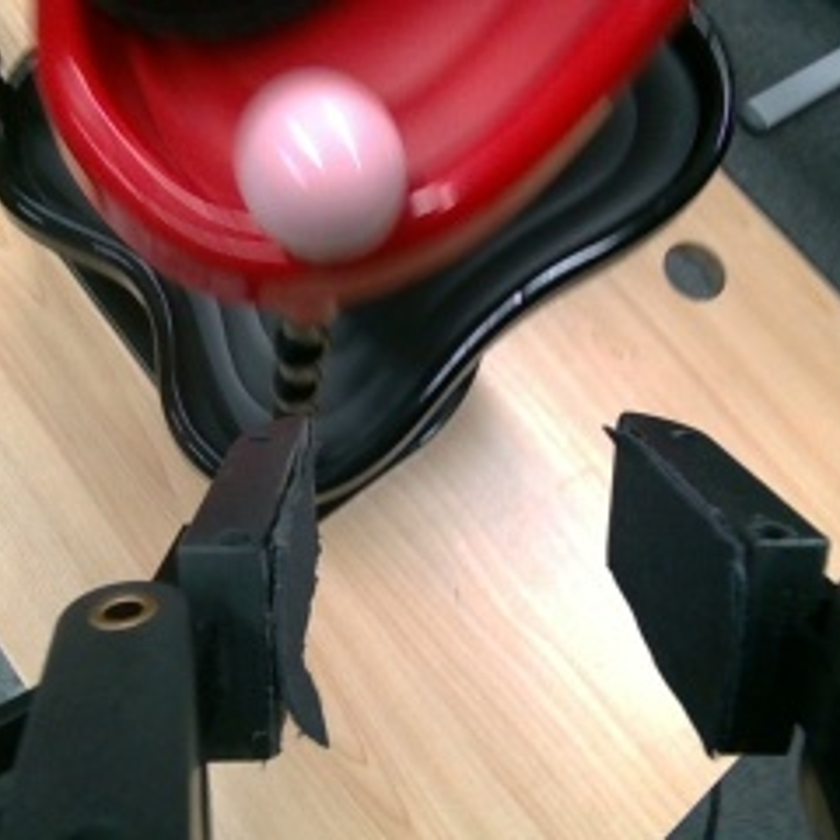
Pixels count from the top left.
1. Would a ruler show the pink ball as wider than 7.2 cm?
No.
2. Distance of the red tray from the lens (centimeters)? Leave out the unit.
16.3
